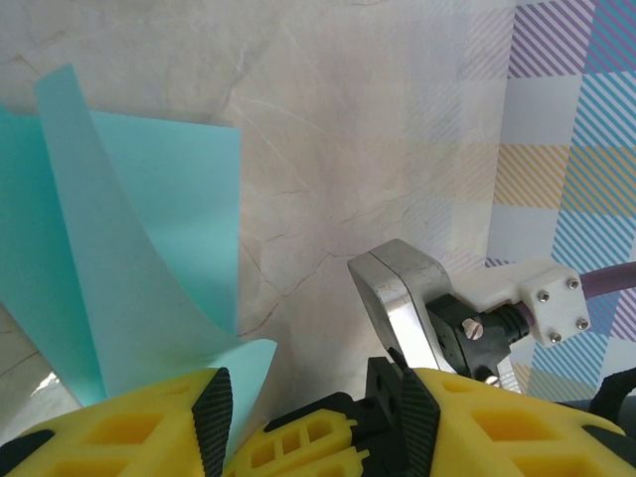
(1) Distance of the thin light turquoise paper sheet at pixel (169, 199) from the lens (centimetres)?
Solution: 11.0
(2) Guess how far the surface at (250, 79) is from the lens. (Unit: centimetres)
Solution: 12.9
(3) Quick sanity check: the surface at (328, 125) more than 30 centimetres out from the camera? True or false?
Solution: false
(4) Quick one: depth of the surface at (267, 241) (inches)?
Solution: 5.9
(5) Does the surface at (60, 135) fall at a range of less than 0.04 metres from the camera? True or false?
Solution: false
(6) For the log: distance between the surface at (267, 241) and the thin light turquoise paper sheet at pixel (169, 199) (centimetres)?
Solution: 4.7
